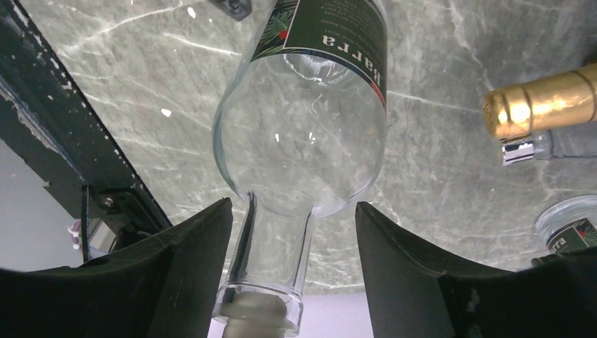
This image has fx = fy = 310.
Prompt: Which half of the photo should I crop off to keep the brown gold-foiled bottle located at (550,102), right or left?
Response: left

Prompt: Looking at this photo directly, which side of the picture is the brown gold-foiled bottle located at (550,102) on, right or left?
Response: right

